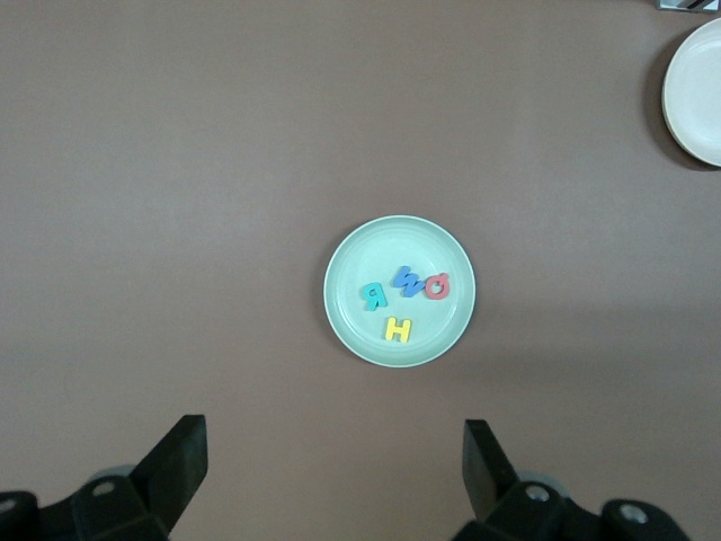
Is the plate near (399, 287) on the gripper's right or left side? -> right
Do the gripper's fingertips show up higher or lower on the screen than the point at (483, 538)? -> higher
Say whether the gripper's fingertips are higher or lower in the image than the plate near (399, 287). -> lower
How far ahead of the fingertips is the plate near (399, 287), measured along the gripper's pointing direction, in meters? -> 0.429 m
